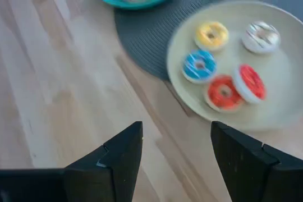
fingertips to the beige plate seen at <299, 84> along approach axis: 13 centimeters.
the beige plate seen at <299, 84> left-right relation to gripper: Right.
